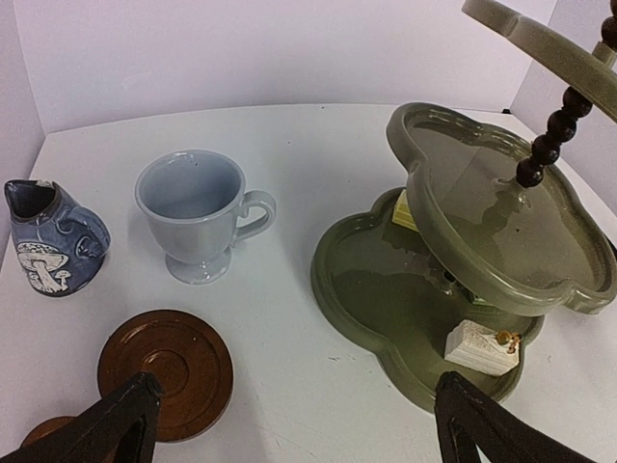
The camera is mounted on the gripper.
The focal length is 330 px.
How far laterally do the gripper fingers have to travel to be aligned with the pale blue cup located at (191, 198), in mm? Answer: It's 99 millimeters to the left.
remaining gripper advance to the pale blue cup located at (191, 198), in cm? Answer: 20.9 centimeters in the pointing direction.
